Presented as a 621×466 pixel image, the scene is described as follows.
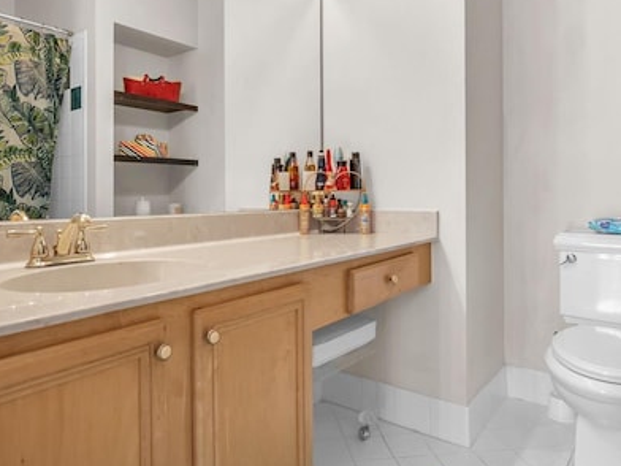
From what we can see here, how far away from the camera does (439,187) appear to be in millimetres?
1853

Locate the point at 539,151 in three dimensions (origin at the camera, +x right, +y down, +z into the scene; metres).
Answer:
(1.02, -0.37, 2.10)

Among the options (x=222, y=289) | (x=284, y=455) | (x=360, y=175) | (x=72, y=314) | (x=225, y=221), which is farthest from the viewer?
(x=360, y=175)

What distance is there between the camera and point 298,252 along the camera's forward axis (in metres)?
1.37

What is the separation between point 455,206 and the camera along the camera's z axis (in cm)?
182

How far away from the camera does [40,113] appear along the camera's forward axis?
1.22 meters

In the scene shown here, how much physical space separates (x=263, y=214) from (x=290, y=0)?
98 centimetres

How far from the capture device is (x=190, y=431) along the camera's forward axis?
2.99 feet

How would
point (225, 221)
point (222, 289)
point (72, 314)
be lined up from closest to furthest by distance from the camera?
point (72, 314) → point (222, 289) → point (225, 221)

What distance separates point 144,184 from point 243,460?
86cm

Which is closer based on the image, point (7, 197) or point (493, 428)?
point (7, 197)

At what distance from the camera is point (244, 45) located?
1820 mm

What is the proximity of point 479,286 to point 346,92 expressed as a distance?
39.8 inches

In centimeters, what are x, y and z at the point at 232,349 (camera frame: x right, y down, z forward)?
(-17, 24, 99)

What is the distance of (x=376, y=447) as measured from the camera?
1.81 m

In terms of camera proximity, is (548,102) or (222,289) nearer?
(222,289)

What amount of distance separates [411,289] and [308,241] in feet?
1.38

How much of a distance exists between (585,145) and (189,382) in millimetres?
1897

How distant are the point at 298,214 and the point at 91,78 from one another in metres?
1.01

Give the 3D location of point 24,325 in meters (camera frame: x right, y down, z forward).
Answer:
(-0.39, 0.13, 0.64)

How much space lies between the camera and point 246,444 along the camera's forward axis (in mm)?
1034

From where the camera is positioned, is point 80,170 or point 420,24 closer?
point 80,170

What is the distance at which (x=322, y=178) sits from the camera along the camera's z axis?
6.80 feet
